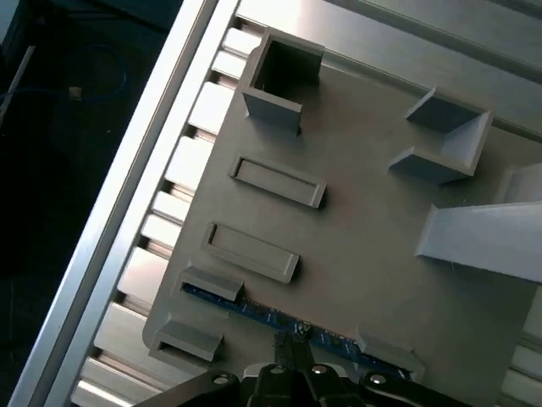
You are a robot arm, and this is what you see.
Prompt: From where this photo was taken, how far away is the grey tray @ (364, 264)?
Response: Roughly 206 mm.

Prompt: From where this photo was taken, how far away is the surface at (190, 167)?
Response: Roughly 220 mm.

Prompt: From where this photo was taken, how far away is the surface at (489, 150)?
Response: Roughly 205 mm.

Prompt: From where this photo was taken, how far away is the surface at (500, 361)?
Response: Roughly 202 mm.

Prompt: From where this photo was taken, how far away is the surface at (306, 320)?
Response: Roughly 206 mm.

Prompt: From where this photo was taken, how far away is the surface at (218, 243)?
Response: Roughly 201 mm.

